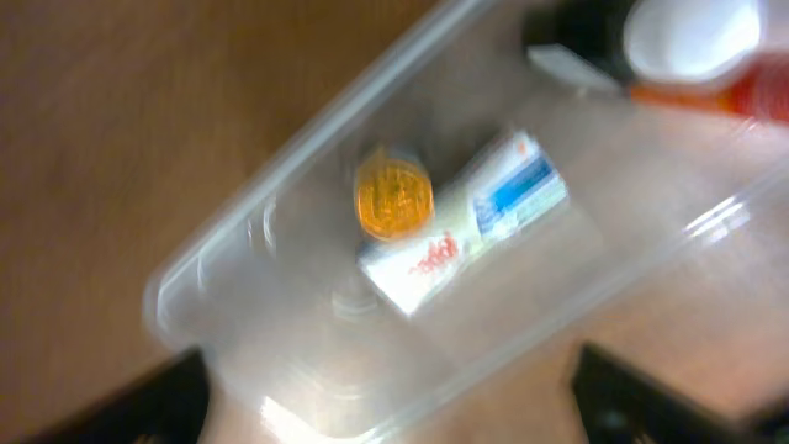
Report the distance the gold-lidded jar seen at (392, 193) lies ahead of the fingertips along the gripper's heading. That'd be 11.8 centimetres.
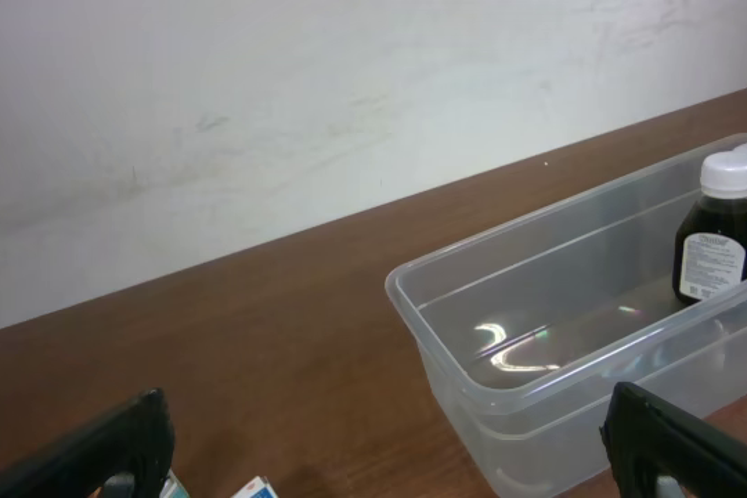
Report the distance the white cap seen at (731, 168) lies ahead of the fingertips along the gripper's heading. That'd be 20.2 centimetres.
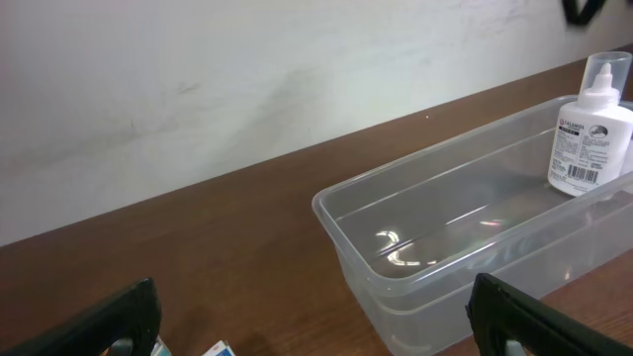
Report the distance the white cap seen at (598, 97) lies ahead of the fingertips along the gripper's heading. That'd be 23.4 centimetres.
